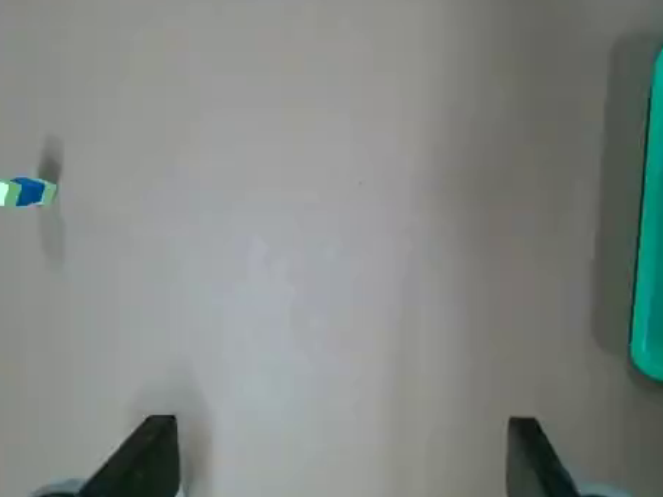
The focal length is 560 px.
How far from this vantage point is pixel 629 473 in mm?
567

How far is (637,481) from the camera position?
567mm

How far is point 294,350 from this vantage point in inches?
23.24

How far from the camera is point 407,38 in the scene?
0.539m

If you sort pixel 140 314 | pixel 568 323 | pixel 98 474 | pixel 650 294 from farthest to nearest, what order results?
pixel 140 314
pixel 568 323
pixel 650 294
pixel 98 474

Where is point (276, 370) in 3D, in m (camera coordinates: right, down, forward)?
(-0.057, 0.129, 0.595)

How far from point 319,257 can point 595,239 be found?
0.922 ft

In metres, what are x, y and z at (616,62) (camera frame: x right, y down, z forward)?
(0.278, -0.182, 0.521)

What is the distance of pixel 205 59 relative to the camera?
56.1 centimetres

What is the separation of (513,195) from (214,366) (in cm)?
35.8

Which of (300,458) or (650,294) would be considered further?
(300,458)

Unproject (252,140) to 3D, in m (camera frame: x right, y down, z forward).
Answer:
(-0.078, -0.108, 0.567)

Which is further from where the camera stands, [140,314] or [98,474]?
[140,314]

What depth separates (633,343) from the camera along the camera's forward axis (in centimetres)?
52.7

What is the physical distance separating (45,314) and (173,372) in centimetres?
14.8

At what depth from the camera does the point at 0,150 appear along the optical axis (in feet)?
1.948

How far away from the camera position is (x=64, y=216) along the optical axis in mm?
597

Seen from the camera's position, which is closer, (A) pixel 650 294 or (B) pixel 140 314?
(A) pixel 650 294

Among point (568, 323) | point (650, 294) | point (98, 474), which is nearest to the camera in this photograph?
point (98, 474)

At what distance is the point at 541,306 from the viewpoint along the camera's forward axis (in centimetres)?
55.8

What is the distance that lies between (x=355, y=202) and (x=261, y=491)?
329mm

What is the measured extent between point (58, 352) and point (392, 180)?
0.398m

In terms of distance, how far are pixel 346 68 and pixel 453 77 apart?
0.105 meters
